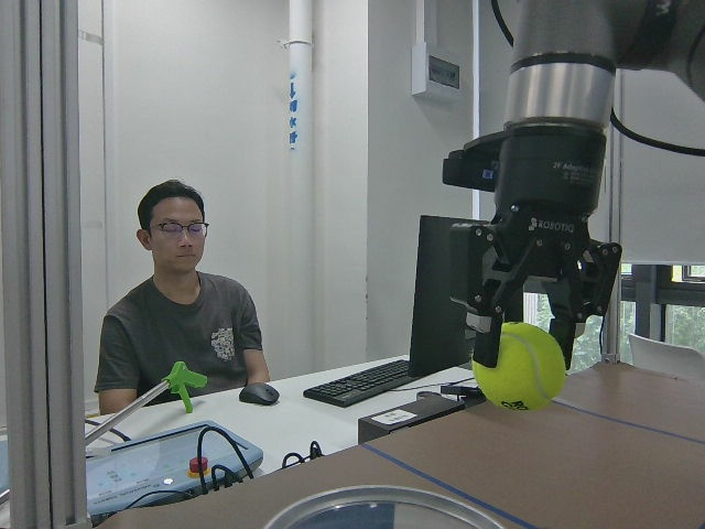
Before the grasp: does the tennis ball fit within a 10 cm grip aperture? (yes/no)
Yes.
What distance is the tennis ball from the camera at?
It's roughly 35.6 cm from the lens.
